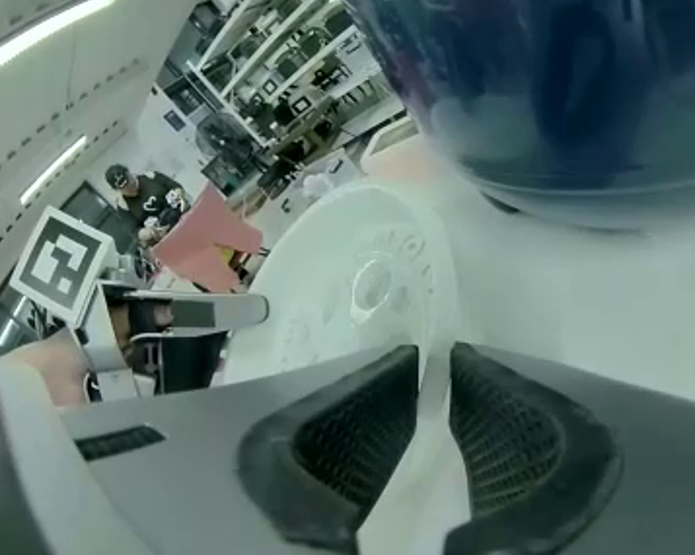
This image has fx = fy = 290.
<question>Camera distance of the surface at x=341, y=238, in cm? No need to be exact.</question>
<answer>~21 cm</answer>
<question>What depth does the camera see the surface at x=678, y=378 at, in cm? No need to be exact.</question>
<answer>~8 cm</answer>
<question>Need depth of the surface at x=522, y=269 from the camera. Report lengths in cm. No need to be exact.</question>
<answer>~16 cm</answer>
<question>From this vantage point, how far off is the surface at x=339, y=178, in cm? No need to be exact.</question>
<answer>~241 cm</answer>
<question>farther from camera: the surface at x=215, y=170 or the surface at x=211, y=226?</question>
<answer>The surface at x=215, y=170</answer>
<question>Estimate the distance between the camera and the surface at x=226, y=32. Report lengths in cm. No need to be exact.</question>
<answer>~242 cm</answer>
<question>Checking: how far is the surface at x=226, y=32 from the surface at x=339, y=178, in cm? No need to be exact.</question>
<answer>~207 cm</answer>
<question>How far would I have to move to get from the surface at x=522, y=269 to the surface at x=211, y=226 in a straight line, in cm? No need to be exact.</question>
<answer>~210 cm</answer>
